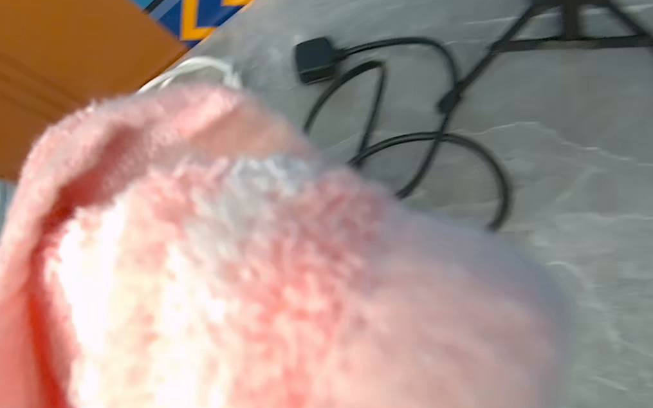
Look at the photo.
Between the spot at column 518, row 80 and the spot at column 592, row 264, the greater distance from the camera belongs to the spot at column 518, row 80.
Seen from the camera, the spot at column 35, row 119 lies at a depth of 68 centimetres.
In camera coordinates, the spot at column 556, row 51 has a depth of 40 centimetres.
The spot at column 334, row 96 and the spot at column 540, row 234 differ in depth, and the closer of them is the spot at column 540, row 234.
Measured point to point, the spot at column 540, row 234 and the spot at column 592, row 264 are 4 centimetres apart.
